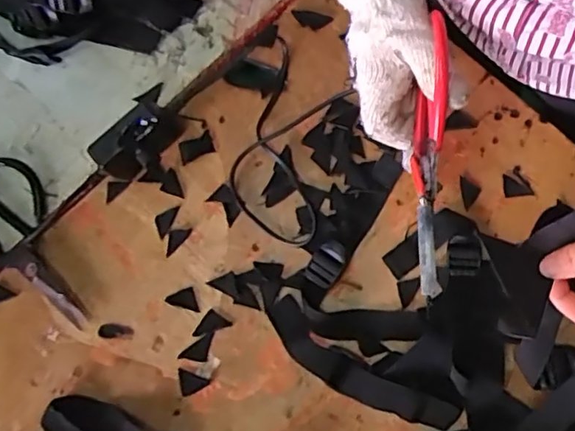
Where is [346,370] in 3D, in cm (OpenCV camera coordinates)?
(5.5, 12.6, 49.9)

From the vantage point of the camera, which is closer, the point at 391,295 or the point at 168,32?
the point at 391,295

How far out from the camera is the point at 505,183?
49.3 cm

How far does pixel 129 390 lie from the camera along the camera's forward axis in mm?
557

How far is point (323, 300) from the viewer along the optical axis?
1.715 feet

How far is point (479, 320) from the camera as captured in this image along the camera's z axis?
0.468 metres

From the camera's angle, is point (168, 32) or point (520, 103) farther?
point (168, 32)

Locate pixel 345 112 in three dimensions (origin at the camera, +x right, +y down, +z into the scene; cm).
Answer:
(5.8, -10.2, 54.1)

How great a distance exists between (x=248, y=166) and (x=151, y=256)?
0.117 meters

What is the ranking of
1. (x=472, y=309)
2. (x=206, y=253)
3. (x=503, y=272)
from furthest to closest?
(x=206, y=253)
(x=472, y=309)
(x=503, y=272)

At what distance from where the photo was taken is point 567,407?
429 mm

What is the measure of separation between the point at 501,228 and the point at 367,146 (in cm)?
14.7

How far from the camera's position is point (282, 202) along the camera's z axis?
1.793ft

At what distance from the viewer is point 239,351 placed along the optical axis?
1.758 ft

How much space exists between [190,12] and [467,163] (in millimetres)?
323

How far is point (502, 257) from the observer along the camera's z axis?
1.300ft

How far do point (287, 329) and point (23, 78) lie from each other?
0.371 m

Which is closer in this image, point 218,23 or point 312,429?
point 312,429

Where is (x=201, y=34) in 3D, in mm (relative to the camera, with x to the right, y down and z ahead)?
(-84, -187, 584)

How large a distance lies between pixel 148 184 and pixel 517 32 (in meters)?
0.379

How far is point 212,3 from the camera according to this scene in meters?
0.584

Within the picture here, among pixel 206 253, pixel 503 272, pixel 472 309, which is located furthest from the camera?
pixel 206 253

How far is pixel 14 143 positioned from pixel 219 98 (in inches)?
7.86
